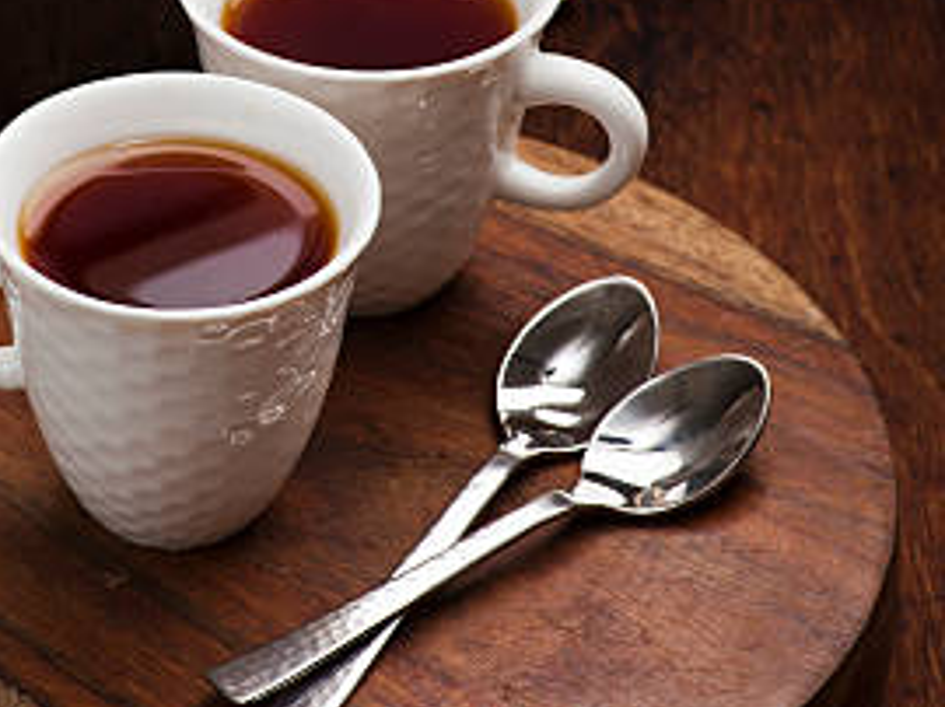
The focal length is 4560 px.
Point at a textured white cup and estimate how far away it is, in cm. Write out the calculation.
Location: (127, 362)
Opposite edges: (85, 85), (215, 540)
Apparent span = sqrt((215 - 85)^2 + (540 - 85)^2) = 473 px
Actual span: about 8.6 cm
Depth = focal length * actual span / apparent span = 4560 * 8.6 / 473 = 82.9 cm
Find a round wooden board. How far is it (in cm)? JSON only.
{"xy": [99, 645], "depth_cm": 83.2}
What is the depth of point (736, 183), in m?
1.018
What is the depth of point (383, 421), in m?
0.884
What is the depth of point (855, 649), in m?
0.835
